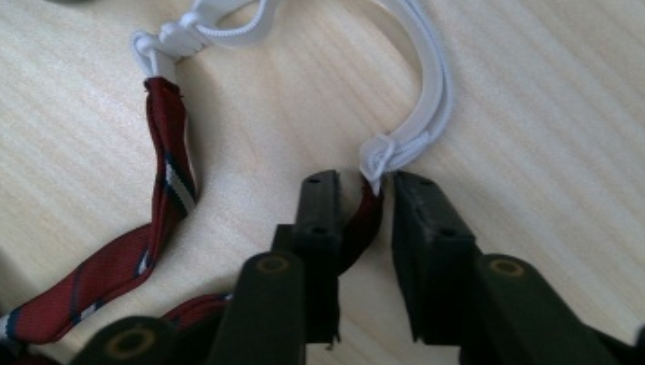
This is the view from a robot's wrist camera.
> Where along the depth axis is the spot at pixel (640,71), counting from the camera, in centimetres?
about 10.2 centimetres
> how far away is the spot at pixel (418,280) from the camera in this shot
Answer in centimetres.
about 7.3 centimetres
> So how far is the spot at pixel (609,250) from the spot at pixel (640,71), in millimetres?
about 50 millimetres
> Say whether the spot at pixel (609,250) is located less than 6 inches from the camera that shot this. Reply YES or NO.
YES
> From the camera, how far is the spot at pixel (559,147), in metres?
about 0.107 metres
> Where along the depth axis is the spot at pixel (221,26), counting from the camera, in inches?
about 4.1 inches
